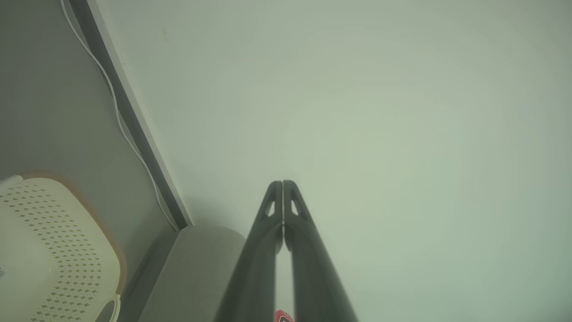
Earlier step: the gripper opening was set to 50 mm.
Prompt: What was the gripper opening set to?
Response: The gripper opening was set to 50 mm.

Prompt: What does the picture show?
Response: It shows a closed two-fingered gripper in front of a plain pale surface, with a perforated cream basket and a white cable to the left.

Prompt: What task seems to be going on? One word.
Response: Unclear

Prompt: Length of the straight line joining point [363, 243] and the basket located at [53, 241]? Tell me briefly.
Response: The basket located at [53, 241] lies at a distance from point [363, 243] of about 961 millimeters.

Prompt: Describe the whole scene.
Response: A gripper with two dark, pointed fingers held together reaches in from the bottom of the view, in front of a large, plain pale surface. On the left are a cream basket with rows of holes, a white cable and a grey area beside a dark strip. A rounded grey shape and a small part of something red are also visible near the bottom.

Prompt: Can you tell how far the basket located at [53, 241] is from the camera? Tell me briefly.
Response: The basket located at [53, 241] has a depth from the camera of 393 millimeters.

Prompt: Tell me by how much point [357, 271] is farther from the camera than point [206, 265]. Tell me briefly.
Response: With point [206, 265] set to zero depth, point [357, 271] sits at 419 millimeters.

